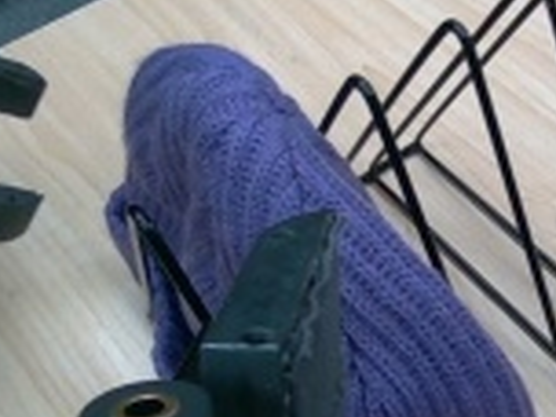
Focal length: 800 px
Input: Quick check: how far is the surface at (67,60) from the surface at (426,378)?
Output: 36.9 cm
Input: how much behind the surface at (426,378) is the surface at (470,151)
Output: 21.9 cm
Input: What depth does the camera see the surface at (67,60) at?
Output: 49.6 cm
